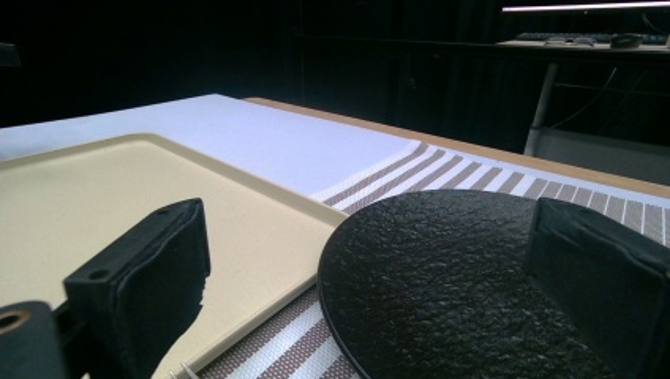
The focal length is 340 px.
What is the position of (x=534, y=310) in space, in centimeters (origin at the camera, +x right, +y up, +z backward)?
(10.7, -6.5, -18.2)

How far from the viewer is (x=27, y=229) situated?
26.4cm

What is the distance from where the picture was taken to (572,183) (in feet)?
1.126

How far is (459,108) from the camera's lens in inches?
71.36

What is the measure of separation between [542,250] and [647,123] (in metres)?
1.618

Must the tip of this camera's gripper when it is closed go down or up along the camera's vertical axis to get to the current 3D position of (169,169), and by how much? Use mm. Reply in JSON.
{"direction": "up", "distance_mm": 28}

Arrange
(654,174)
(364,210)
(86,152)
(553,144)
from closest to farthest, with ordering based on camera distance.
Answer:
(364,210)
(86,152)
(654,174)
(553,144)

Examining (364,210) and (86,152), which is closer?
(364,210)

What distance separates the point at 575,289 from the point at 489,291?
0.429ft

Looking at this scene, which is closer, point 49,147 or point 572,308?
point 572,308

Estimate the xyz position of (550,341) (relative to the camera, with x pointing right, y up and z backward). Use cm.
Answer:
(10.4, -7.3, -16.3)

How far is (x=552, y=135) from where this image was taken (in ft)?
4.546

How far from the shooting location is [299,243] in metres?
0.249

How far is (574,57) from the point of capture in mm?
932

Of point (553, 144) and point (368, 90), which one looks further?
point (368, 90)

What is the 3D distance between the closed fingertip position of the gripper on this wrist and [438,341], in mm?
92

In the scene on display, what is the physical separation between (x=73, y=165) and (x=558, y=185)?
520 millimetres

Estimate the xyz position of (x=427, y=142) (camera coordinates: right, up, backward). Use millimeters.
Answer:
(133, 67, -493)

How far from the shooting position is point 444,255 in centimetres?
22.5

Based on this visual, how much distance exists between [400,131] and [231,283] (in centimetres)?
40.9

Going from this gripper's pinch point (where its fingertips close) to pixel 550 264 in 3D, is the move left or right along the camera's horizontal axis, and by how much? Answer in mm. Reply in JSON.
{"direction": "right", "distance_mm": 43}

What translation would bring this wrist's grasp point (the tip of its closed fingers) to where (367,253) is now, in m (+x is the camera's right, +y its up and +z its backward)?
(0.012, -0.034, -0.104)

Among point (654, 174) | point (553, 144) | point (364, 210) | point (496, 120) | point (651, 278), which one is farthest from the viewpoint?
point (496, 120)

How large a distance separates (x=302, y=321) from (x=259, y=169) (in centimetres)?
22.4

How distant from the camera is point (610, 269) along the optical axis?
0.219 feet

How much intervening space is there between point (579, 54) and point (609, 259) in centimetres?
111.5

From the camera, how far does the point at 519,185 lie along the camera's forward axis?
0.340 metres
